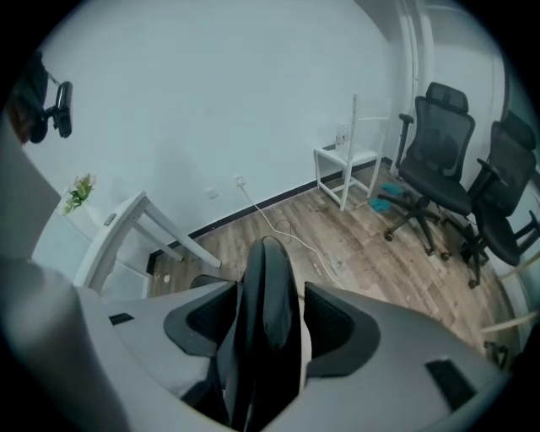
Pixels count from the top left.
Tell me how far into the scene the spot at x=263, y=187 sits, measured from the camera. 44.4 in
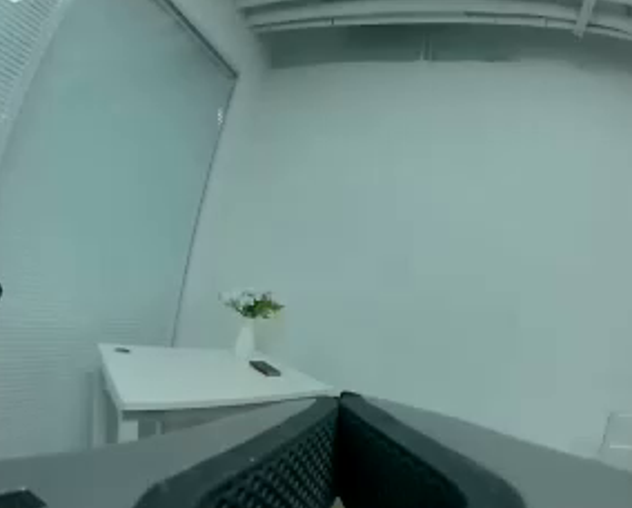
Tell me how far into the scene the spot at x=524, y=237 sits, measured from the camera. 61.1 in
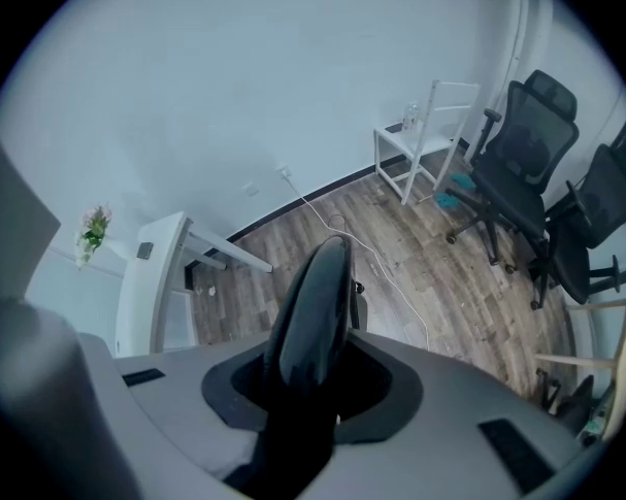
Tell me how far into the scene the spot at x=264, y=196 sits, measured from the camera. 43.3 in
